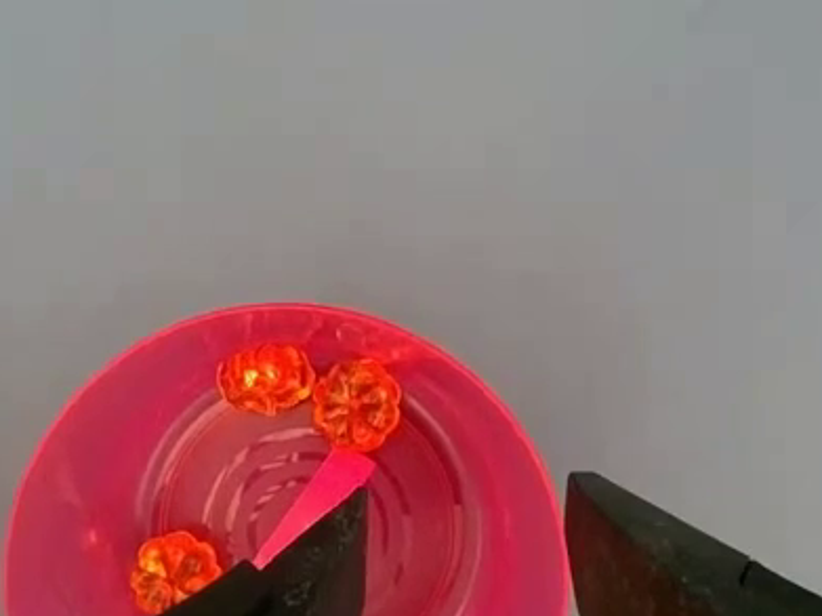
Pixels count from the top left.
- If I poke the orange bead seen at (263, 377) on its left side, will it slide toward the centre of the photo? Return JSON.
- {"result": "yes"}
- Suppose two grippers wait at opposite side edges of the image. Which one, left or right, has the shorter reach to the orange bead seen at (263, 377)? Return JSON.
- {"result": "left"}
